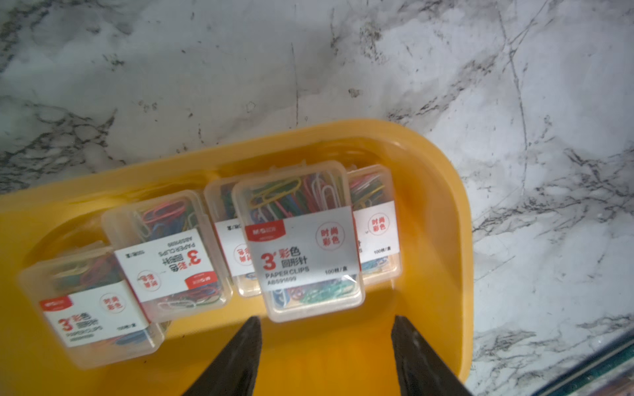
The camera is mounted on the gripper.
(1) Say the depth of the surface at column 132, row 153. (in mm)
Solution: About 127 mm.
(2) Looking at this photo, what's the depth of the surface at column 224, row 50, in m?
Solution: About 0.116 m.
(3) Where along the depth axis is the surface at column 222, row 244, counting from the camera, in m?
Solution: About 0.117 m.
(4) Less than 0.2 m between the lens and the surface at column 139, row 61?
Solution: Yes.
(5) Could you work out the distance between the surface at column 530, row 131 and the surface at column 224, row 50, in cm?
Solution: About 18.9 cm.
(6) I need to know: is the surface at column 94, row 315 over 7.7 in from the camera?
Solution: No.
